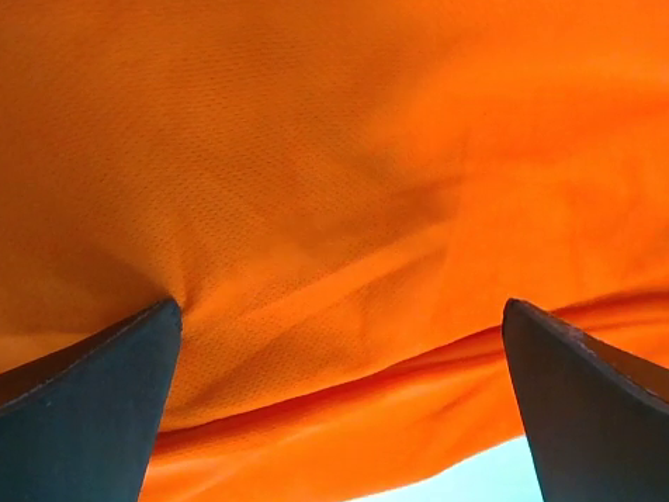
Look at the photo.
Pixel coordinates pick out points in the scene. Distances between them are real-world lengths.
As the crow flies, pixel (248, 23) to pixel (409, 364) is 14.2 cm.
From the lens, pixel (248, 23) is about 12.0 cm away.
Relative to the camera, pixel (322, 158) sits at a depth of 14.4 cm.
